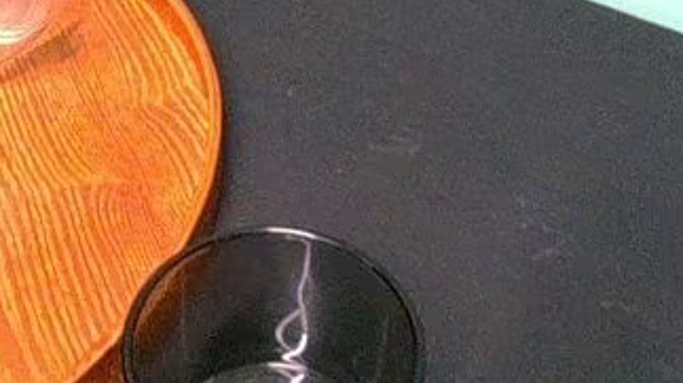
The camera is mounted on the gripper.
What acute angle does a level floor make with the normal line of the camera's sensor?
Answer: ~45 degrees
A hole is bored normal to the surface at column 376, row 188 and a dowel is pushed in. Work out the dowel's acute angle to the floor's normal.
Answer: ~0 degrees
